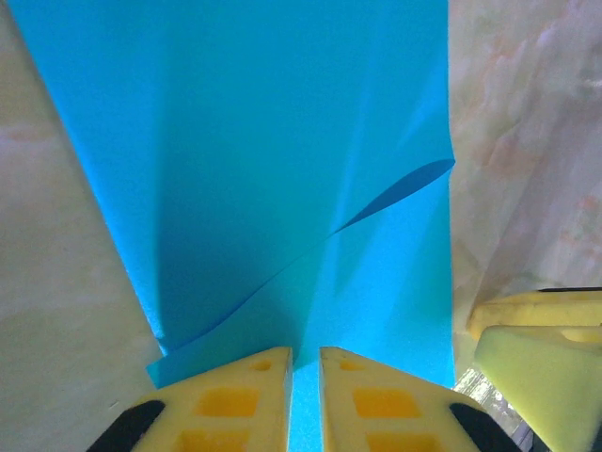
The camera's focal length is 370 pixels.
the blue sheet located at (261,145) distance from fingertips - 5.1 cm.
